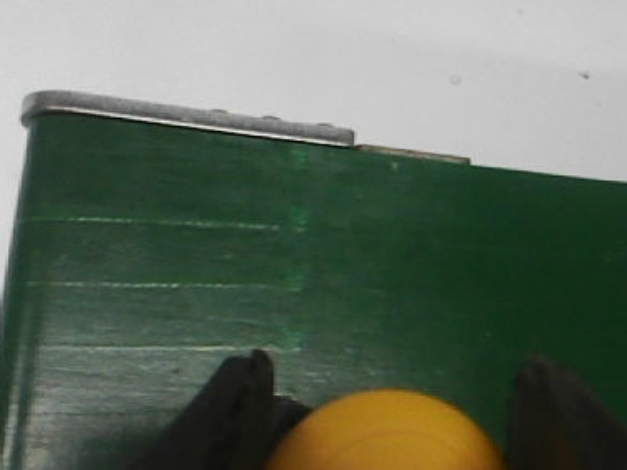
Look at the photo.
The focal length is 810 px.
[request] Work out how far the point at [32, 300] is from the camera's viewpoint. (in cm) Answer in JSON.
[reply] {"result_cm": 19.0}
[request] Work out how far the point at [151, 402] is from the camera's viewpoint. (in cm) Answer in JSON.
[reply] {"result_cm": 18.8}
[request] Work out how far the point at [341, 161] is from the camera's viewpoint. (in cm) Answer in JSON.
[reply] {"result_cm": 21.0}
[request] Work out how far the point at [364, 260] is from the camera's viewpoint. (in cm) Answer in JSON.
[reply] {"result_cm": 20.4}
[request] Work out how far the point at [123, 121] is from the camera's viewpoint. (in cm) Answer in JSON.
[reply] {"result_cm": 20.3}
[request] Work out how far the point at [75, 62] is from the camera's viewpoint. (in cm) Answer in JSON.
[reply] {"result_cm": 28.1}
